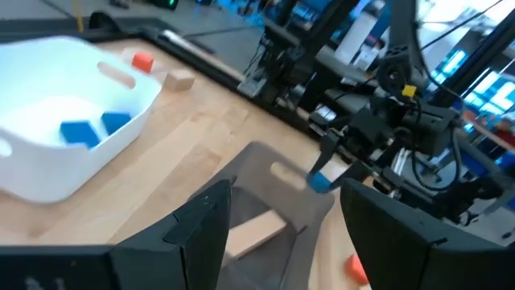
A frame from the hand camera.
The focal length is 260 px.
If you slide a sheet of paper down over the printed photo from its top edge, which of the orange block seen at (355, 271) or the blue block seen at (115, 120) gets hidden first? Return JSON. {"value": "the blue block"}
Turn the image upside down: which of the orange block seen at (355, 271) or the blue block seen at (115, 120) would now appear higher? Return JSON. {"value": "the orange block"}
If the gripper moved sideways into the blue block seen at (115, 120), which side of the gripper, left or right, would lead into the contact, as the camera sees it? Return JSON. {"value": "left"}
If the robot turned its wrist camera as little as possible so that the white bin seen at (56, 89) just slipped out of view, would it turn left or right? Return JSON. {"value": "right"}
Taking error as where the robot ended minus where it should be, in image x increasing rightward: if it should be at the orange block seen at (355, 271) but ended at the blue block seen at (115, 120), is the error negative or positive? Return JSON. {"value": "negative"}
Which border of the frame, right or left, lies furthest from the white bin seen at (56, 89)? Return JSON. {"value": "right"}
